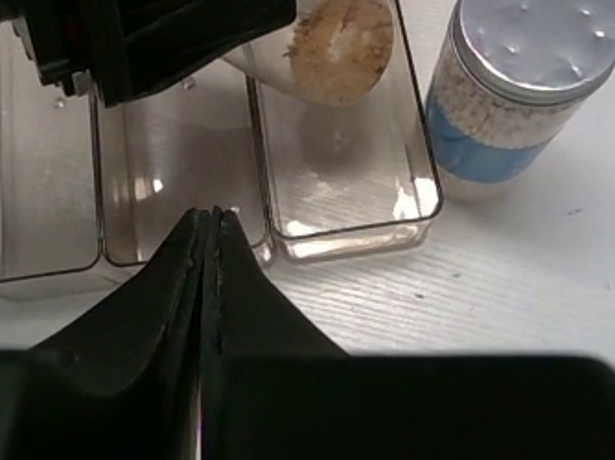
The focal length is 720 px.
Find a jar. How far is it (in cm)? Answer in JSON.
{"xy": [538, 24], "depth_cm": 25.0}
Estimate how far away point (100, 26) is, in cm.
22.4
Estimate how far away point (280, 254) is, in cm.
38.7
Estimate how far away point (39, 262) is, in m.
0.402
